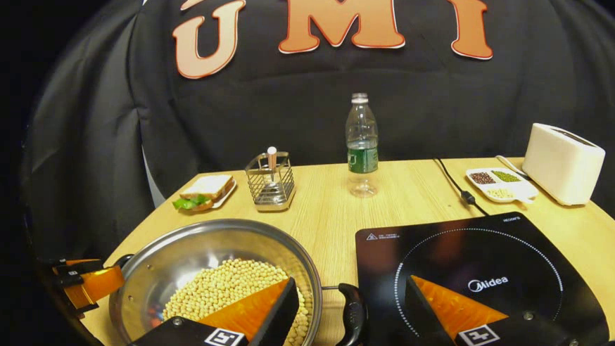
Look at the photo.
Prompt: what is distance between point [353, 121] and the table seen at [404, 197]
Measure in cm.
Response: around 20.6 centimetres

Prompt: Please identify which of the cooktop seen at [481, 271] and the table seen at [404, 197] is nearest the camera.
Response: the cooktop

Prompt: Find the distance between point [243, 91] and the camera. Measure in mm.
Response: around 639 millimetres

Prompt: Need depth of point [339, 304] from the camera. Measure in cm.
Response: around 23.2 centimetres

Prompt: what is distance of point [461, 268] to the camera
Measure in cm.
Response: around 18.0 centimetres

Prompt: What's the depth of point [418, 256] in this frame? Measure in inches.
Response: around 8.6 inches

